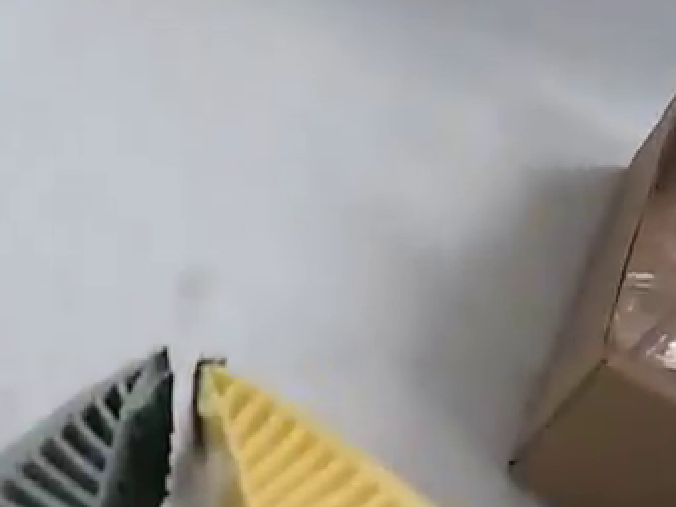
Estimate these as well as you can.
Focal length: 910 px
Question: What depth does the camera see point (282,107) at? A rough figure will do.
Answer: 32 cm.

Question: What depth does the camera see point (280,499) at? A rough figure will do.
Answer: 10 cm.

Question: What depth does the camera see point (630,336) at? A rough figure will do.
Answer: 28 cm.

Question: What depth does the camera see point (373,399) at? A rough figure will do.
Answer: 25 cm.

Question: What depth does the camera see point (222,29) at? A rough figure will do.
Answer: 34 cm.

